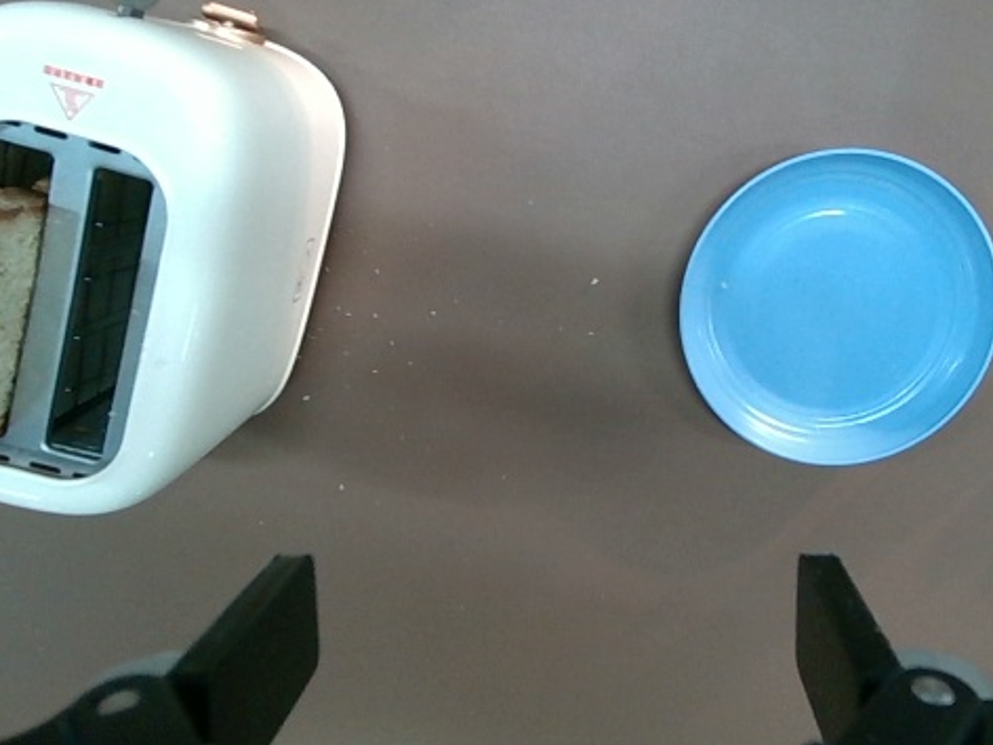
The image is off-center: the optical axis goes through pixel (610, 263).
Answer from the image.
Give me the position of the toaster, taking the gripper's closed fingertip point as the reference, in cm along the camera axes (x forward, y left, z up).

(17.0, 16.5, 11.3)

